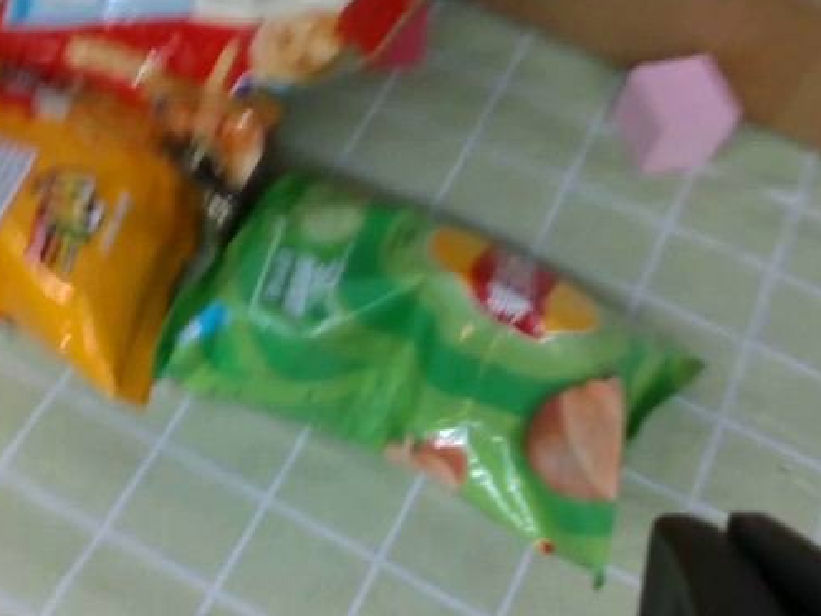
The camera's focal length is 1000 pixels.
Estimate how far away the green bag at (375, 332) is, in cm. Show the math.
True span ≈ 15.3 cm
Endpoints: (216, 260), (623, 444)
Span in the image = sqrt((623 - 216)^2 + (444 - 260)^2) = 447 px
Distance = focal length * true span / span in the image = 1000 * 15.3 / 447 = 34.2 cm
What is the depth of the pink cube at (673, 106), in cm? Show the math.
True span ≈ 5.4 cm
Endpoints: (652, 62), (702, 163)
Span in the image = sqrt((702 - 652)^2 + (163 - 62)^2) = 113 px
Distance = focal length * true span / span in the image = 1000 * 5.4 / 113 = 47.8 cm
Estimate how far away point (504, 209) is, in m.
0.459
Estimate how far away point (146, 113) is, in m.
0.414
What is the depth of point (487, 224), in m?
0.456
